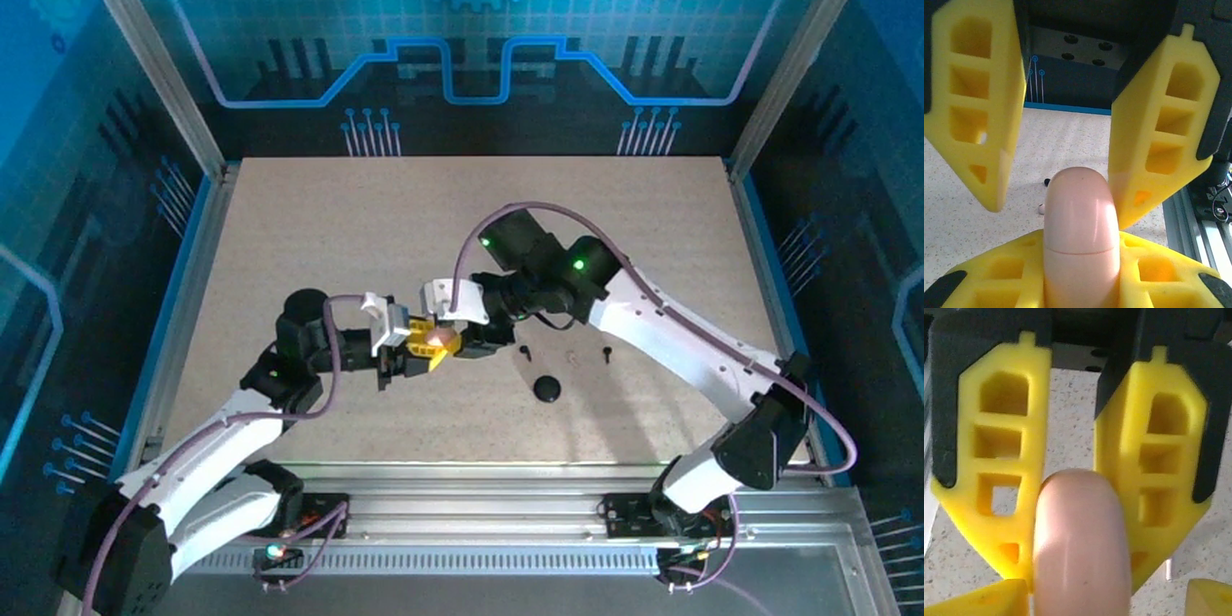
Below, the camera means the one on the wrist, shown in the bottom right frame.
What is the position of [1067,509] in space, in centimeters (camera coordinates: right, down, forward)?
(-0.2, 1.0, 8.3)

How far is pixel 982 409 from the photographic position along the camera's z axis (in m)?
0.087

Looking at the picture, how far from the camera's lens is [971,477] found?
88 mm

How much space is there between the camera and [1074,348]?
0.125 metres

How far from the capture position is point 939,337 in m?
0.083

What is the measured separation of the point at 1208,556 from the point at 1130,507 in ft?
0.921

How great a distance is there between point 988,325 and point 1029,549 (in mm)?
52

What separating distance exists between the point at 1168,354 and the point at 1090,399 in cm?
29.0

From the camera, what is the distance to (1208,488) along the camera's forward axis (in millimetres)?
95

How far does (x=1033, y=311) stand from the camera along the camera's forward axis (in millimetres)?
84

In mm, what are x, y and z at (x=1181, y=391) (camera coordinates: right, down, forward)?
(24, -17, 89)

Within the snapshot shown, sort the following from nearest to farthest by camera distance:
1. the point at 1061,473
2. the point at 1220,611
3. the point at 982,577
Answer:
the point at 1220,611 → the point at 1061,473 → the point at 982,577

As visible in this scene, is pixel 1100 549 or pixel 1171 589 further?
pixel 1171 589

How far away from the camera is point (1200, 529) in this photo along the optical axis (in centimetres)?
34.9

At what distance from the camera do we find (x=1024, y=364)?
0.278 ft

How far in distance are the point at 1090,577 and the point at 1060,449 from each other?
28.5 cm

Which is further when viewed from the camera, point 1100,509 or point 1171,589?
point 1171,589

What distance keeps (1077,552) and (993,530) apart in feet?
0.079

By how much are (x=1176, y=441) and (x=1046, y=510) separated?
3.5 centimetres

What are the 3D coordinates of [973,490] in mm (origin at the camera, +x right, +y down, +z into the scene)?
(-24, 7, 89)

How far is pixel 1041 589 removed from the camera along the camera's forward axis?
79mm

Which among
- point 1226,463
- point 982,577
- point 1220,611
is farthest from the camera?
point 1226,463

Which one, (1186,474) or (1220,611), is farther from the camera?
(1186,474)
